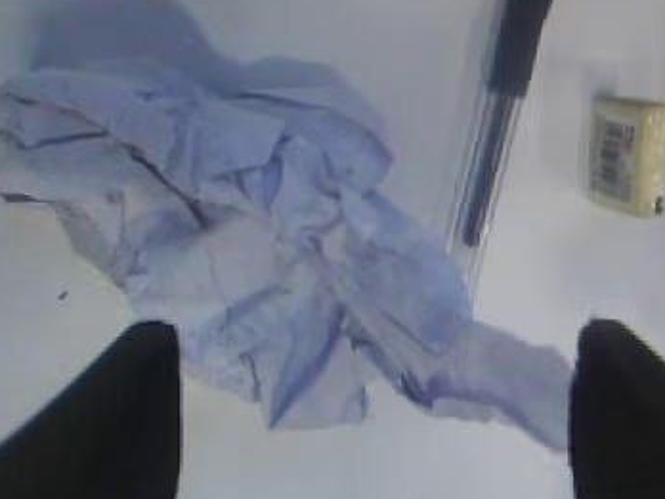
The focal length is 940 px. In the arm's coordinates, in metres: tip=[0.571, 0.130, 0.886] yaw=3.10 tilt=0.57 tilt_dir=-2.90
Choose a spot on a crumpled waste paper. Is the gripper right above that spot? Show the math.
Crumpled waste paper: pixel (230, 209)
Spot straight below the gripper: (168, 225)
Error right in the picture: about 0.011 m
Error up in the picture: about 0.003 m
Picture right, in the arm's axes = (cos(yaw), sin(yaw)) = (cos(3.10), sin(3.10)) = (-0.999, 0.042)
Picture up, in the arm's axes = (-sin(yaw), cos(yaw)) = (-0.042, -0.999)
Move = error right * picture right + error up * picture up = 0.011 * (-0.999, 0.042) + 0.003 * (-0.042, -0.999) = (-0.011, -0.003) m
Goal = tip + move = (0.571, 0.130) + (-0.011, -0.003) = (0.560, 0.127) m
Distance to move = sqrt((-0.011)^2 + (-0.003)^2) = 0.011 m
Lined up (within 0.02 m)? 0.011 < 0.02, so yes
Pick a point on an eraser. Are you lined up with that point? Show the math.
Eraser: pixel (627, 153)
Spot straight below the gripper: (168, 225)
Error right in the picture: about 0.139 m
Error up in the picture: about -0.003 m
Picture right, in the arm's axes = (cos(yaw), sin(yaw)) = (cos(3.10), sin(3.10)) = (-0.999, 0.042)
Picture up, in the arm's axes = (-sin(yaw), cos(yaw)) = (-0.042, -0.999)
Move = error right * picture right + error up * picture up = 0.139 * (-0.999, 0.042) + (-0.003) * (-0.042, -0.999) = (-0.139, 0.009) m
Goal = tip + move = (0.571, 0.130) + (-0.139, 0.009) = (0.432, 0.139) m
Distance to move = sqrt((-0.139)^2 + 0.009^2) = 0.139 m
Lined up (within 0.02 m)? 0.139 >= 0.02, so no
